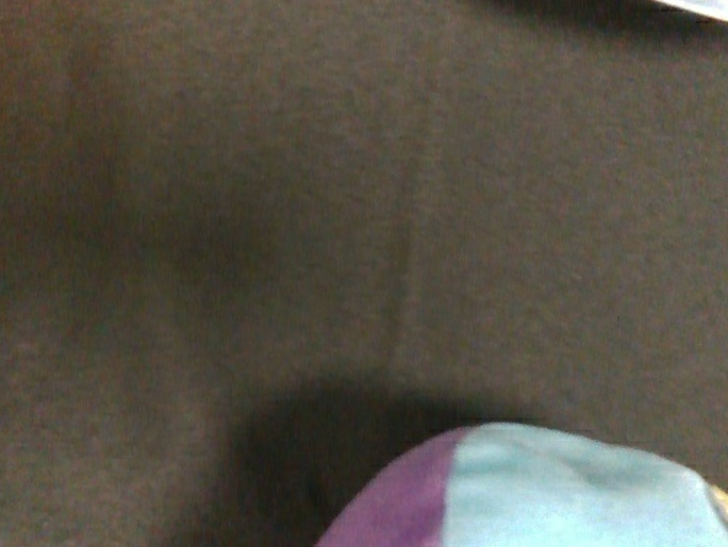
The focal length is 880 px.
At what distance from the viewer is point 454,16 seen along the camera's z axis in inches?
9.12

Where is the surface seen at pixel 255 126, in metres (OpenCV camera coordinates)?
(-0.028, -0.039, 0.231)

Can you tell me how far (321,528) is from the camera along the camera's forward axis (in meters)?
0.233

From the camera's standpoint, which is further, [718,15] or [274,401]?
[274,401]

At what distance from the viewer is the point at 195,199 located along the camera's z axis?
0.231m

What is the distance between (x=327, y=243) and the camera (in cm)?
23.2

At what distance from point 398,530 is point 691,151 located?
0.130 m

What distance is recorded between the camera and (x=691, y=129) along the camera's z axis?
0.762 feet

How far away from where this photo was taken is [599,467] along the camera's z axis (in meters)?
0.177

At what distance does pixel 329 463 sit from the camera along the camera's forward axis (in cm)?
23.3

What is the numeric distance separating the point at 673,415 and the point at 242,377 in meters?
0.113

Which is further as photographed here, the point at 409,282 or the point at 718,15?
the point at 409,282

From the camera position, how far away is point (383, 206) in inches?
9.14

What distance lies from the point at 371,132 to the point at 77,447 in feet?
0.373

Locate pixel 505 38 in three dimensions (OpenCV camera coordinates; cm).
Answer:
(3.7, -6.1, 23.2)

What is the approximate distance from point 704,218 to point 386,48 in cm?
9.3

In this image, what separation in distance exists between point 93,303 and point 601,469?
13.4cm

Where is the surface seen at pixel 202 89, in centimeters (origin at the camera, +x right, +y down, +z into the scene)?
(-4.3, -4.9, 23.1)

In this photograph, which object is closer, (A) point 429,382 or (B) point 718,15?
(B) point 718,15

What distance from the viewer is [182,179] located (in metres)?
0.231

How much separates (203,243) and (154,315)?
0.076 feet
